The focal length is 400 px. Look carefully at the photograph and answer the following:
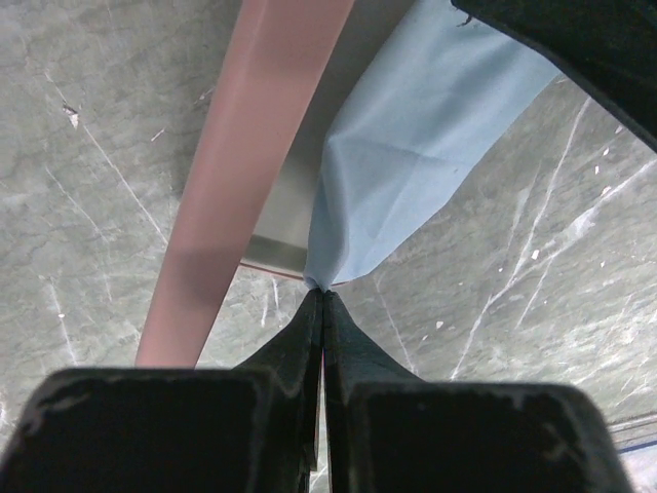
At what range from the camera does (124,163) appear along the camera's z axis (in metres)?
0.15

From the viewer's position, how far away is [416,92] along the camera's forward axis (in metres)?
0.13

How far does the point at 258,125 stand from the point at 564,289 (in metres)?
0.24

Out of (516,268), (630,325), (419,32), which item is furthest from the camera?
(630,325)

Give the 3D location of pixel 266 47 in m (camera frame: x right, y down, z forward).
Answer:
(-0.009, -0.031, 0.061)

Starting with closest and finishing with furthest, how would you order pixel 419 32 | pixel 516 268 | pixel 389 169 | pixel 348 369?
pixel 348 369, pixel 419 32, pixel 389 169, pixel 516 268

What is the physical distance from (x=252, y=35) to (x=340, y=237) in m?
0.09

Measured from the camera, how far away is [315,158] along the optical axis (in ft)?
0.54

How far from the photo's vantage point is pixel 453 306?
0.774 ft

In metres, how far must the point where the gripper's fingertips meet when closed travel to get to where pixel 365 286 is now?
0.07

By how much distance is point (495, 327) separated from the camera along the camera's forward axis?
0.834ft

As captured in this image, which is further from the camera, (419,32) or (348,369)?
(419,32)

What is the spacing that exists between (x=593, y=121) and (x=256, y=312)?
183 mm

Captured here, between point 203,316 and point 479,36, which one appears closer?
point 203,316

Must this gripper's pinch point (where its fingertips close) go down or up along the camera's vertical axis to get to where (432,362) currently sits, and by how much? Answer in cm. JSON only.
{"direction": "down", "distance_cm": 5.7}

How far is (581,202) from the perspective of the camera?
0.20 metres

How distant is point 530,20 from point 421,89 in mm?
41

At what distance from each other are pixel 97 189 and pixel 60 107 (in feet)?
0.11

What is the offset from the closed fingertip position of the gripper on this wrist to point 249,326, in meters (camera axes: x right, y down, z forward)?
(-0.044, 0.023, 0.071)

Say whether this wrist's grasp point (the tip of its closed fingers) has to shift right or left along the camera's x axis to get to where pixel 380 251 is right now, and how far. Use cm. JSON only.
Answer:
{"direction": "right", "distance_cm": 1.9}

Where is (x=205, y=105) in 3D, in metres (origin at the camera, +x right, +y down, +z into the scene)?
(-0.044, -0.052, 0.146)

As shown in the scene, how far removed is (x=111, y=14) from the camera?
0.410ft

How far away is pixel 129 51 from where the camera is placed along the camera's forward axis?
0.432 feet

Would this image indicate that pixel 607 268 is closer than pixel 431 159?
No

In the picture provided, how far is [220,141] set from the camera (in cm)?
6.9

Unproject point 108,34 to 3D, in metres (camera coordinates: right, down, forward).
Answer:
(-0.070, -0.069, 0.128)

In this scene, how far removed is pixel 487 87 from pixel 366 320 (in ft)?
0.46
